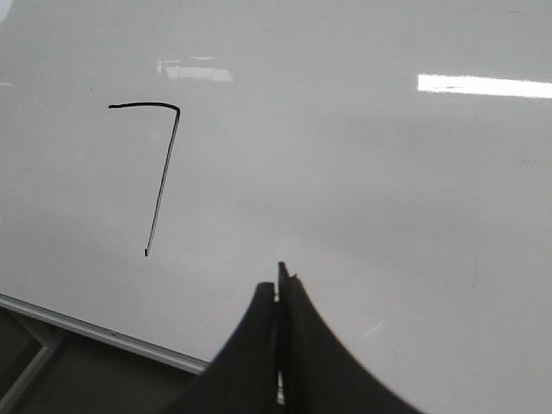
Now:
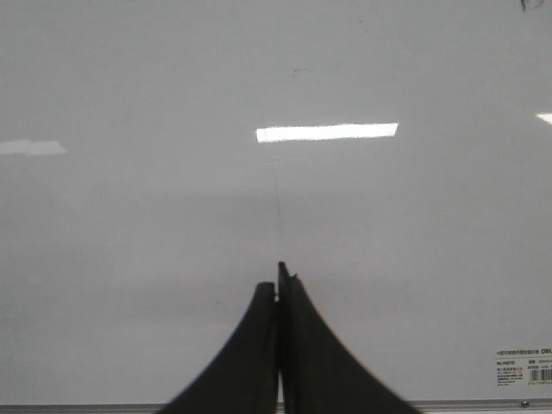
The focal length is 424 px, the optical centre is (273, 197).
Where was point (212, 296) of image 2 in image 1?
[396, 344]
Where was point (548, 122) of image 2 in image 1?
out of view
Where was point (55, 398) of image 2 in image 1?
hidden
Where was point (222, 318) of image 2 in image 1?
[402, 364]
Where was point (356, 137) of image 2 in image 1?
out of view
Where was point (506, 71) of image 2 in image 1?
out of view
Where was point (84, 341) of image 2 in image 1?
hidden
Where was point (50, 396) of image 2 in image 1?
hidden
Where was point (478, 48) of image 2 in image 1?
out of view
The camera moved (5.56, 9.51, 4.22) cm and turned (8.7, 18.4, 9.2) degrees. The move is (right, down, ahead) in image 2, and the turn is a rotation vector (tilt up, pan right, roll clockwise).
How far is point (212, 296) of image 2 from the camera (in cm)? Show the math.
Same point in image 1: (396, 344)
Lens distortion: small
Corrected for the turn = (396, 344) rotated by (-8.7, -18.4, -9.2) degrees = (287, 400)
Disparity in y = 400 - 296 = 104 px
Pixels from centre = 400 - 197 = 203 px
Depth = (focal length * move down - pixels from centre * move ahead) / disparity = (424 * 9.51 - 203 * 4.22) / 104 = (4032.24 - 856.66) / 104 = 3175.58 / 104 = 30.5 cm
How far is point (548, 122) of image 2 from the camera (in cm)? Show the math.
Same point in image 1: out of view, so can't triangulate
Estimated depth: about 29.6 cm
